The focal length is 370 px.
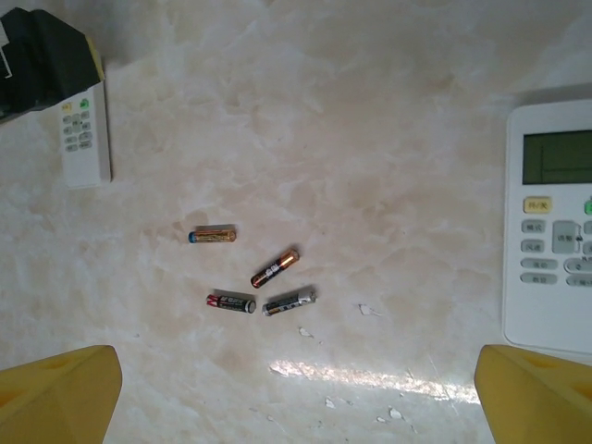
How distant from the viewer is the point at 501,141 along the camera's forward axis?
0.208 meters

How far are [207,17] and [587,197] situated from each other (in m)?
0.288

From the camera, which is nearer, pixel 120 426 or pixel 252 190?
pixel 252 190

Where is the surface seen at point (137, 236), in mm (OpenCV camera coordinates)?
(-149, 10, 340)

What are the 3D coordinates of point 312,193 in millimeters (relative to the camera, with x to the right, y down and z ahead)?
(11, -23, 261)

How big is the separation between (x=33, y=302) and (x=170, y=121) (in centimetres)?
28.8

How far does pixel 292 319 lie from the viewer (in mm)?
274

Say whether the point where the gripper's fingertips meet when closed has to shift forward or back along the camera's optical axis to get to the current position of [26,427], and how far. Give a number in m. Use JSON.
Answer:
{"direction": "back", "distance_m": 0.030}

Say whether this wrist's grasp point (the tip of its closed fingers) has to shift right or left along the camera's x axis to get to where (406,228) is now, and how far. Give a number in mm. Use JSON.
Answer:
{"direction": "right", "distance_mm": 70}

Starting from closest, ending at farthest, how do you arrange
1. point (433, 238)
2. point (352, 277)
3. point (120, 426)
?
1. point (433, 238)
2. point (352, 277)
3. point (120, 426)

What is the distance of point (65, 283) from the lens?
15.45 inches

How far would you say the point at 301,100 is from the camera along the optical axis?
0.260 meters

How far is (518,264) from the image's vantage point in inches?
7.91

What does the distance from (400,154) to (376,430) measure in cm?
18.9

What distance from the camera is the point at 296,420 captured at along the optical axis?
27.8 centimetres

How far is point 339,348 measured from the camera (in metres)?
0.260

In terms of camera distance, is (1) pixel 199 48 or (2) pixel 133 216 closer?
(1) pixel 199 48

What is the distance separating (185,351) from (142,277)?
0.260 feet

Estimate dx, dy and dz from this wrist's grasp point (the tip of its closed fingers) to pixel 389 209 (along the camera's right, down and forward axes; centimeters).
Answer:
(6.1, -4.6, 14.5)

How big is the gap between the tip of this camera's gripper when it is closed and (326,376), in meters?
0.189

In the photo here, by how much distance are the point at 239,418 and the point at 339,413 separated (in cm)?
9.2

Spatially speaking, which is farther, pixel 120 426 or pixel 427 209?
pixel 120 426

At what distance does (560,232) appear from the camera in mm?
189

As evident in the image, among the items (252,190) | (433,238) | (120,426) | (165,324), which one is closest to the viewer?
(433,238)

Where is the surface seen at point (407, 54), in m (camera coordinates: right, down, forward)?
(0.070, -0.108, 0.227)

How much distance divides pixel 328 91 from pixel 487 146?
10.9cm

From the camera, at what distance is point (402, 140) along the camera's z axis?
0.232 metres
